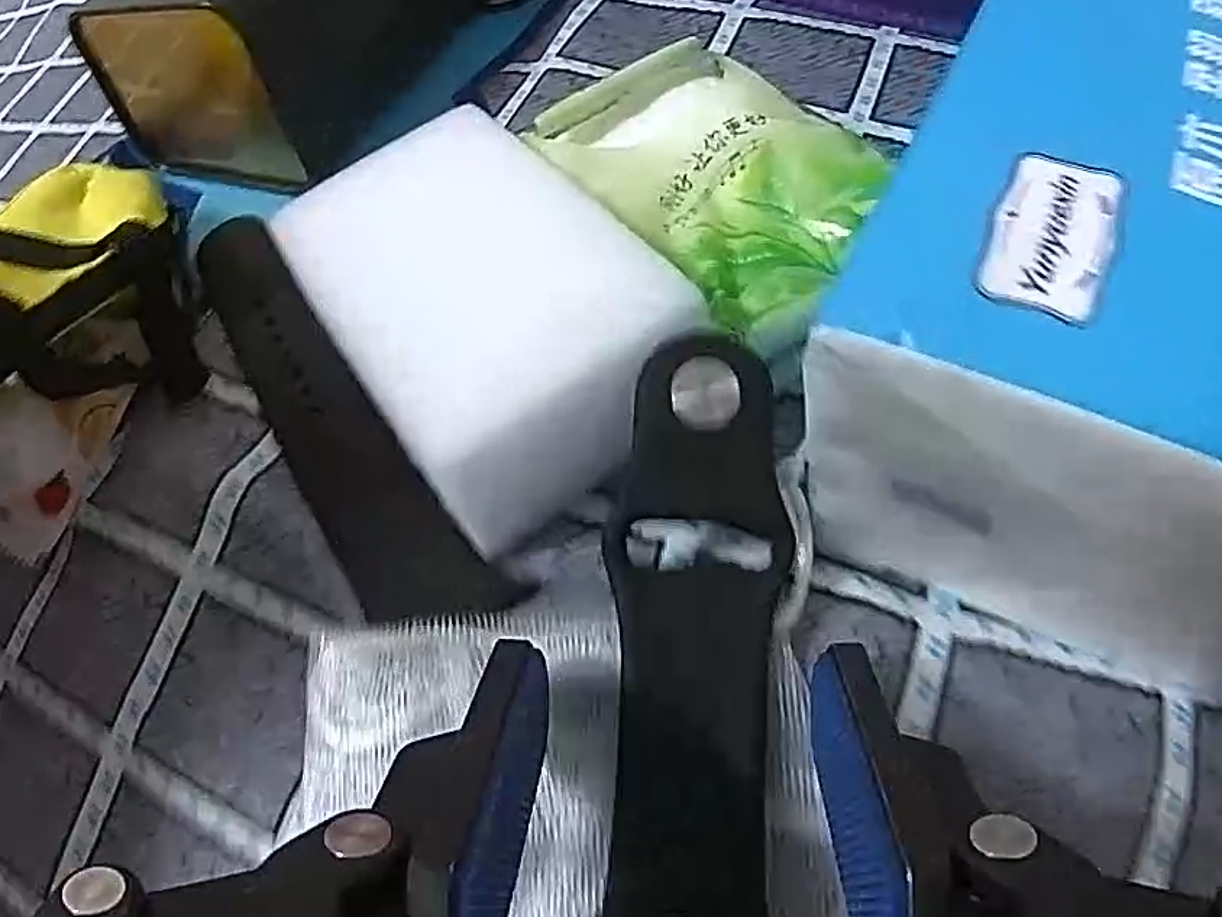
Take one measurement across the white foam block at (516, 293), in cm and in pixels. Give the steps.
Real size ≈ 4.9 cm
Edge pixels: (371, 397), (617, 221)
Apparent size = √((617 - 371)² + (397 - 221)²) = 302 px
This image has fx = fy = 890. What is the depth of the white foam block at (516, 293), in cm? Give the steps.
Depth = focal length · real size / apparent size = 890 · 4.9 / 302 = 14.4 cm
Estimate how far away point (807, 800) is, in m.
0.123
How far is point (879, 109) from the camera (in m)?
0.207
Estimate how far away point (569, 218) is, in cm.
14.5
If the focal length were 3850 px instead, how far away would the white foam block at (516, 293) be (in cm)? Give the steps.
Depth = focal length · real size / apparent size = 3850 · 4.9 / 302 = 62.5 cm
